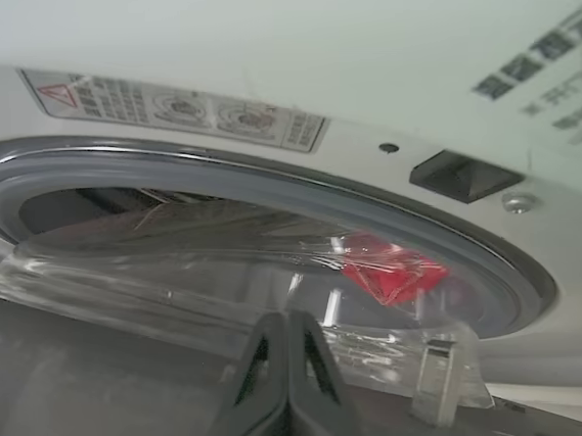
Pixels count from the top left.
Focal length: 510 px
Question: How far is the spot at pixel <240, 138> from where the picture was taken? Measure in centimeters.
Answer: 14.1

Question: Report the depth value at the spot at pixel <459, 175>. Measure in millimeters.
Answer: 134

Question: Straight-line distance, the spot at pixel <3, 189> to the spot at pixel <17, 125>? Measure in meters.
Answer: 0.058

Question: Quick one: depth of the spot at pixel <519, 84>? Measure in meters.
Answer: 0.067

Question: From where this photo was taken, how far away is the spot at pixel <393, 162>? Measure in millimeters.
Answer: 136

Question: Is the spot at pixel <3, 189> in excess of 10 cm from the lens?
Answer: yes

